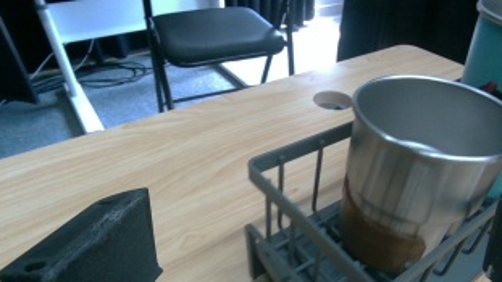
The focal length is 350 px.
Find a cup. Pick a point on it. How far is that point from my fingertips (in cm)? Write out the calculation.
Where the fingertips would meet: at (317, 216), depth ≈ 11.4 cm
Cup: at (438, 134), depth ≈ 20.4 cm
Ahead = object depth - fingertip depth = 20.4 - 11.4 = 9.0 cm
Right of the fingertips ≈ 7.9 cm
Down from the fingertips ≈ -4.2 cm
Total distance = sqrt(ahead^2 + right^2 + down^2) = sqrt(9.0^2 + 7.9^2 + (-4.2)^2) = 12.7 cm
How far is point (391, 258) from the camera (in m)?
0.185
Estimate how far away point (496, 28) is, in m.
0.183
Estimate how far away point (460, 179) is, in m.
0.142
